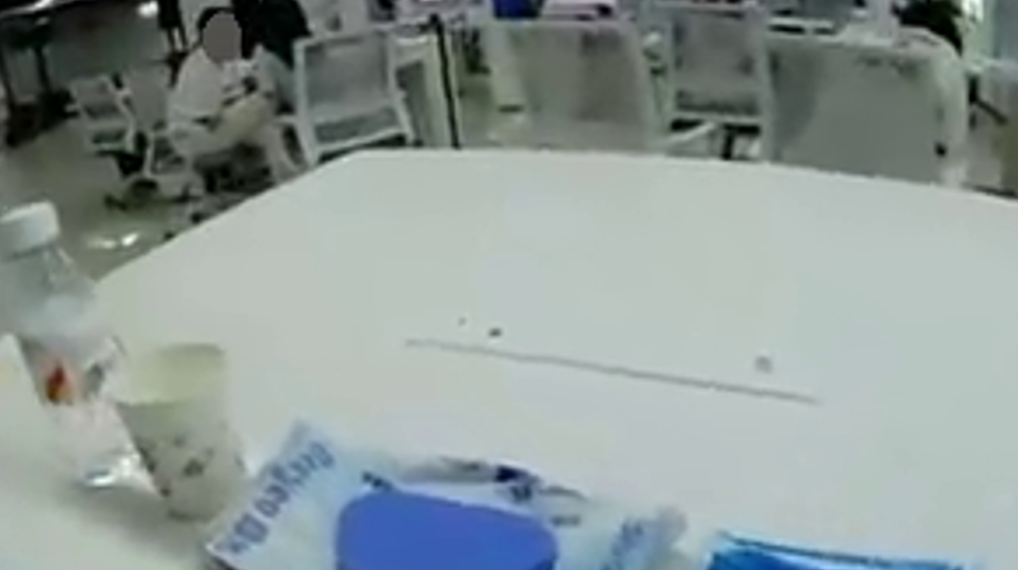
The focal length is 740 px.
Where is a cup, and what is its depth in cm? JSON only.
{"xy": [197, 449], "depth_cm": 38.1}
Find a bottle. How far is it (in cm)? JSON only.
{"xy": [71, 351], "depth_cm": 39.8}
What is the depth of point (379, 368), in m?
0.532
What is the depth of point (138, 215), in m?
4.207
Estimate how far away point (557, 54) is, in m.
1.858
